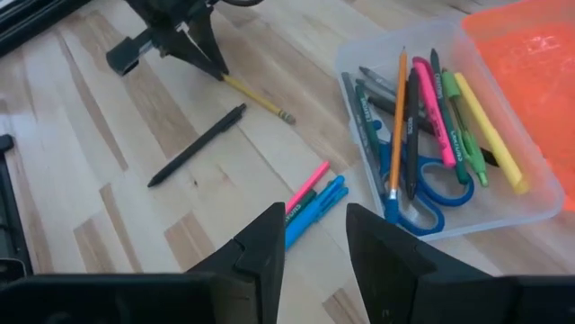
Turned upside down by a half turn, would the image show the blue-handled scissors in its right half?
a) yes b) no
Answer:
b
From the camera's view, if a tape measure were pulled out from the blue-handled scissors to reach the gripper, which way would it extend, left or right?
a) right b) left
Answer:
b
